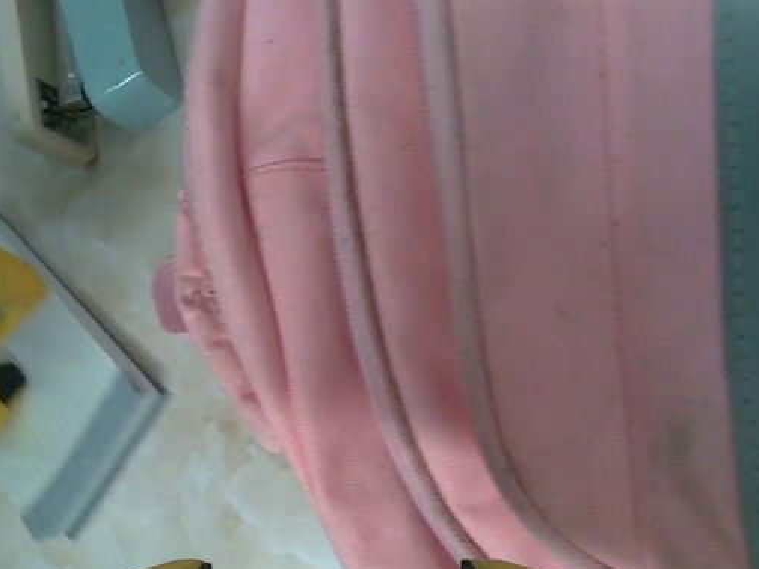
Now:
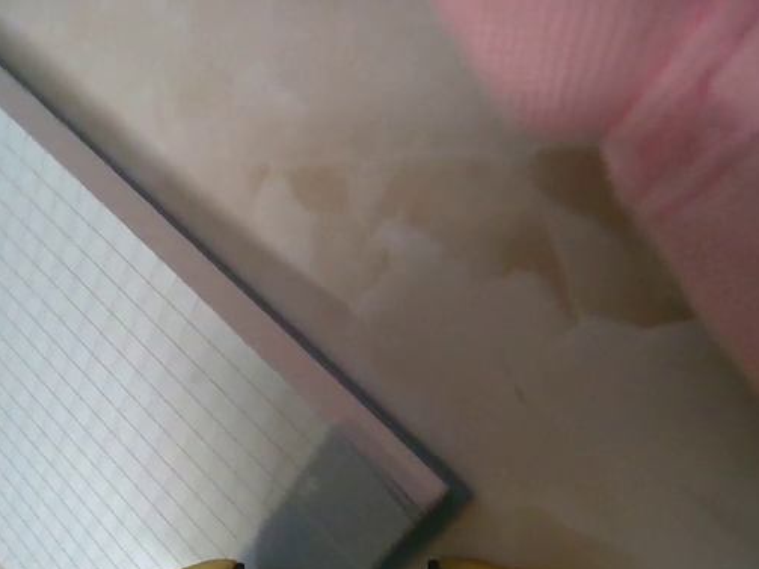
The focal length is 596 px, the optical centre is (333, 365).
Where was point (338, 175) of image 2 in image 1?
[237, 425]
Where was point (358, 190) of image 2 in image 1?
[243, 431]
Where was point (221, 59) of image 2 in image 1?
[199, 373]
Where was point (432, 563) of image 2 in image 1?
on the gripper
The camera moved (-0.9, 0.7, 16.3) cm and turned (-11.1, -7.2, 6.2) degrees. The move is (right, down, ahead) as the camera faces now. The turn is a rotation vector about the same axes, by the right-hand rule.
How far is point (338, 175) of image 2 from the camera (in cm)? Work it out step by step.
Same point in image 1: (237, 425)
Lens distortion: small
With the camera's turn undone = (237, 425) rotated by (11.1, 7.2, -6.2) degrees = (314, 315)
Shift in y = 315 − 175 = 140 px
Pixels from centre = 315 − 365 = -50 px
Depth = (focal length × move down − pixels from centre × move ahead) ÷ shift = (596 × 0.7 − (-50) × 16.3) ÷ 140 = (417.2 − (-815)) ÷ 140 = 1232.2 ÷ 140 = 8.8 cm
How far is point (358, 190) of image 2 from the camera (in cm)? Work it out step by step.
Same point in image 1: (243, 431)
Lens distortion: small
With the camera's turn undone = (243, 431) rotated by (11.1, 7.2, -6.2) degrees = (320, 320)
Shift in y = 320 − 190 = 130 px
Pixels from centre = 320 − 365 = -45 px
Depth = (focal length × move down − pixels from centre × move ahead) ÷ shift = (596 × 0.7 − (-45) × 16.3) ÷ 130 = (417.2 − (-733.5)) ÷ 130 = 1150.7 ÷ 130 = 8.9 cm
